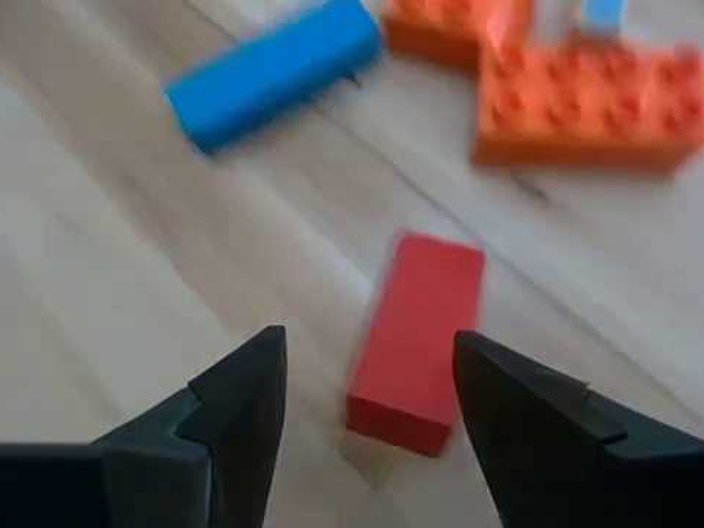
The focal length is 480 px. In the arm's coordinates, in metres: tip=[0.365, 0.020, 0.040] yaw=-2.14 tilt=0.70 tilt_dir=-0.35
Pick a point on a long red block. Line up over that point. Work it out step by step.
Long red block: at (402, 405)
Spot straight below the gripper: (380, 358)
Error right in the image ≈ 0.005 m
Error up in the image ≈ -0.012 m
Image right, in the arm's axes = (cos(yaw), sin(yaw)) = (cos(-2.14), sin(-2.14)) = (-0.539, -0.842)
Image up, in the arm's axes = (-sin(yaw), cos(yaw)) = (0.842, -0.539)
Move = error right * image right + error up * image up = 0.005 * (-0.539, -0.842) + (-0.012) * (0.842, -0.539) = (-0.013, 0.002) m
Target = tip + move = (0.365, 0.020) + (-0.013, 0.002) = (0.352, 0.022) m
Distance to move = sqrt((-0.013)^2 + 0.002^2) = 0.013 m
Lined up already (within 0.02 m)? 0.013 < 0.02, so yes
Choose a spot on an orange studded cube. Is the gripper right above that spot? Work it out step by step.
Orange studded cube: at (584, 107)
Spot straight below the gripper: (380, 358)
Error right in the image ≈ 0.064 m
Error up in the image ≈ 0.074 m
Image right, in the arm's axes = (cos(yaw), sin(yaw)) = (cos(-2.14), sin(-2.14)) = (-0.539, -0.842)
Image up, in the arm's axes = (-sin(yaw), cos(yaw)) = (0.842, -0.539)
Move = error right * image right + error up * image up = 0.064 * (-0.539, -0.842) + 0.074 * (0.842, -0.539) = (0.028, -0.094) m
Target = tip + move = (0.365, 0.020) + (0.028, -0.094) = (0.393, -0.074) m
Distance to move = sqrt(0.028^2 + (-0.094)^2) = 0.098 m
Lined up (within 0.02 m)? 0.098 >= 0.02, so no
